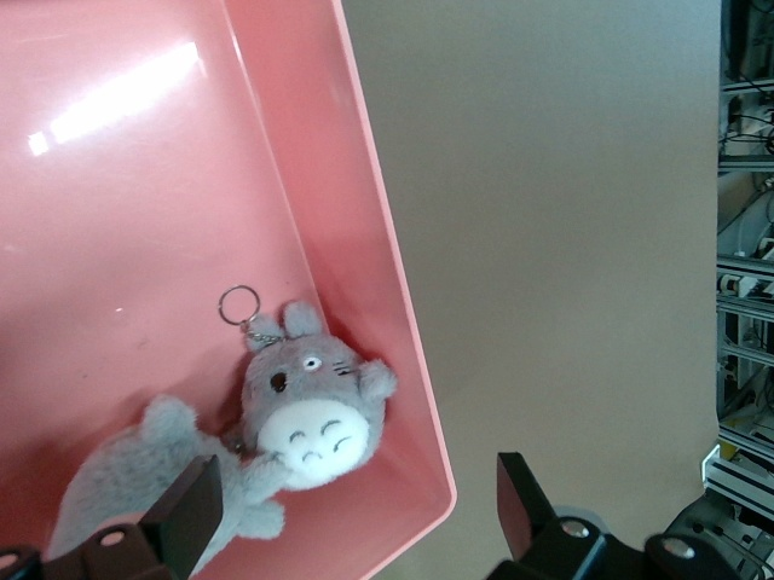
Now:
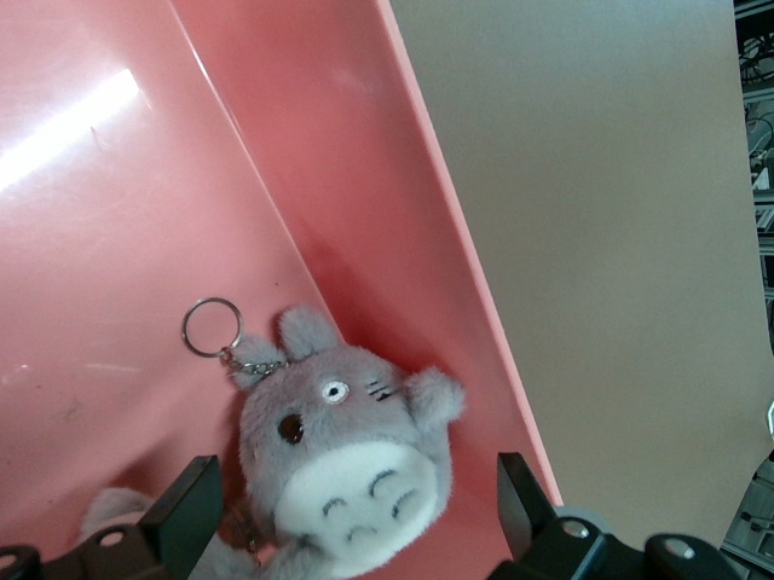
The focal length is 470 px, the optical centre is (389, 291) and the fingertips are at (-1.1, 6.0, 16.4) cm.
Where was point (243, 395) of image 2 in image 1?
[251, 355]
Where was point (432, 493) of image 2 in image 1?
[363, 442]
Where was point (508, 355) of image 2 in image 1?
[422, 360]
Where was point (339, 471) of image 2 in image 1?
[304, 414]
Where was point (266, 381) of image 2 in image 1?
[268, 348]
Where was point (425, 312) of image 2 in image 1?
[379, 323]
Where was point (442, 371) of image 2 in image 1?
[384, 363]
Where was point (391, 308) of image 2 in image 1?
[359, 315]
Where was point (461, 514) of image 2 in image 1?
[385, 463]
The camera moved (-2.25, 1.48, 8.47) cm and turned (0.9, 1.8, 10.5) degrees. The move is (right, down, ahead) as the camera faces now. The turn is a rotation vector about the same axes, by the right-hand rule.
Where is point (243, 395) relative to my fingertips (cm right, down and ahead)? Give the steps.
In image 1: (251, 355)
Lens distortion: small
Without the rotation = (251, 355) rotated by (-0.9, -1.8, -10.5) degrees = (249, 389)
Parallax in x = 249 − 243 = 6 px, too small to triangulate
Depth ≈ 20.0 cm
Right of the camera = (x − centre x) × depth / focal length = (243 − 389) × 20.0 / 470 = -6.2 cm
Down from the camera = (y − centre y) × depth / focal length = (395 − 291) × 20.0 / 470 = 4.4 cm
From the fingertips = (right, down, depth) − fingertips = (-6.2, 4.4, 20.0) − (-1.1, 6.0, 16.4) = (-5.1, -1.6, 3.6) cm
Between the fingers? no
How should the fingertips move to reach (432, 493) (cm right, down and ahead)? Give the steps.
In image 1: (363, 442)
Lens distortion: small
Without the rotation = (363, 442) rotated by (-0.9, -1.8, -10.5) degrees = (377, 454)
Parallax in x = 377 − 432 = -55 px
Pixels from centre = 377 − 389 = -12 px
Depth = (focal length × move right − pixels from centre × move ahead) / parallax = (470 × (-2.25) − (-12) × 8.47) / (-55) = (-1057.5 − (-101.64)) / (-55) = -955.86 / (-55) = 17.4 cm
Right of the camera = (x − centre x) × depth / focal length = (432 − 389) × 17.4 / 470 = 1.6 cm
Down from the camera = (y − centre y) × depth / focal length = (493 − 291) × 17.4 / 470 = 7.5 cm
From the fingertips = (right, down, depth) − fingertips = (1.6, 7.5, 17.4) − (-1.1, 6.0, 16.4) = (2.7, 1.5, 1.0) cm
Between the fingers? maybe
